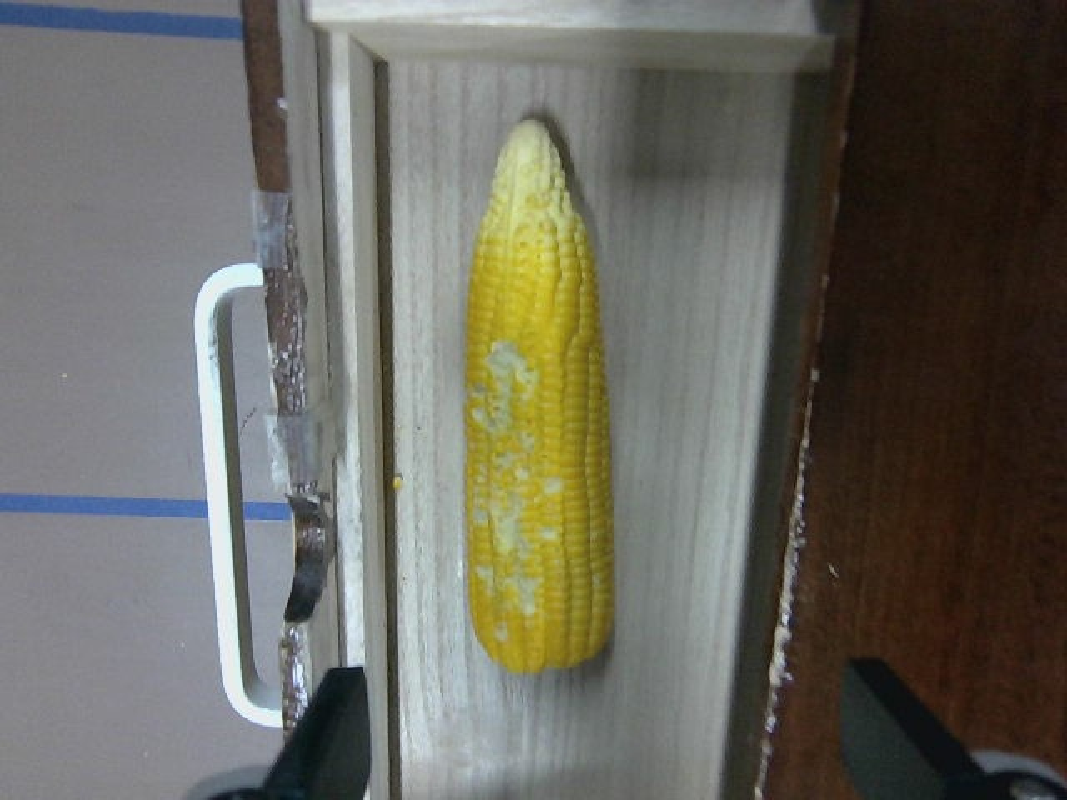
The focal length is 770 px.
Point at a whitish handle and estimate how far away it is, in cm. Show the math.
Pixel: (250, 695)
Edges: (227, 267), (246, 719)
Span in the image = sqrt((246 - 227)**2 + (719 - 267)**2) = 452 px
Real span ~ 16.3 cm
Depth = focal length * real span / span in the image = 770 * 16.3 / 452 = 27.8 cm
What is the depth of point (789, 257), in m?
0.279
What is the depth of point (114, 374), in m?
0.393
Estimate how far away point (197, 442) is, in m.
0.402
